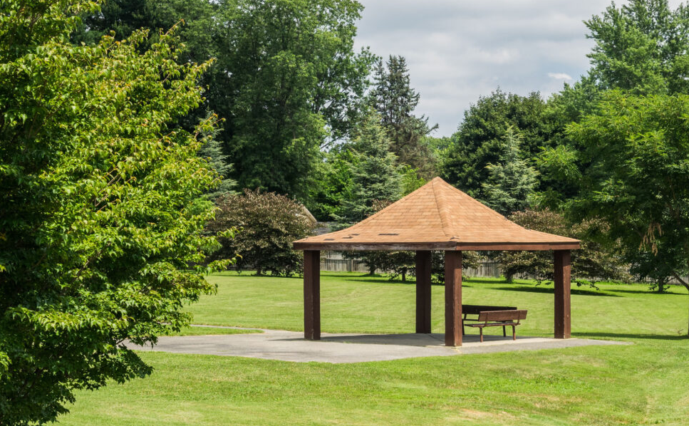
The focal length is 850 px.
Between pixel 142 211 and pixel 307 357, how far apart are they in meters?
11.7

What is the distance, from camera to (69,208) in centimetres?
744

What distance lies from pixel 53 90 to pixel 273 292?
110ft

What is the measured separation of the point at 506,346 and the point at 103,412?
1188 cm

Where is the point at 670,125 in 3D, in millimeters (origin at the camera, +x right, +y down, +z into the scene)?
(10783, -2885, 28341)

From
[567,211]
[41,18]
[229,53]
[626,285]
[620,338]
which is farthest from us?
[229,53]

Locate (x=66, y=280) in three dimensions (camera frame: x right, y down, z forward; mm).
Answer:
(-2603, 631, 7938)

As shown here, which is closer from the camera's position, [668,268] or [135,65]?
[135,65]

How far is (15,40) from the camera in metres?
7.43

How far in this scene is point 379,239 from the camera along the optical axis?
22.8m

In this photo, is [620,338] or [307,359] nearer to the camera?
[307,359]

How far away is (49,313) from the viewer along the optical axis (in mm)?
7030

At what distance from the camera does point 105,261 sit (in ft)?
27.8

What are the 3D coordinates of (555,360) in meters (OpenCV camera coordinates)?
(4.92, 3.45, 19.98)

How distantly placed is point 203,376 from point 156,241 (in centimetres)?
874

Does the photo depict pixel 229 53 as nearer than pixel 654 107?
No

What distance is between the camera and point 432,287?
49.3 metres

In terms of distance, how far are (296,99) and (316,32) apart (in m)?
5.96

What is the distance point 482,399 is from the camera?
15717 mm

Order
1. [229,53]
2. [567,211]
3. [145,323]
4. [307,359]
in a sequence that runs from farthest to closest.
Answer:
[229,53]
[567,211]
[307,359]
[145,323]

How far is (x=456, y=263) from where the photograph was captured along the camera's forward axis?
21738 millimetres

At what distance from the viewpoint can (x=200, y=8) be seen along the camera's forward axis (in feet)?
228

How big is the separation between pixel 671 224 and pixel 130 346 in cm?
1838
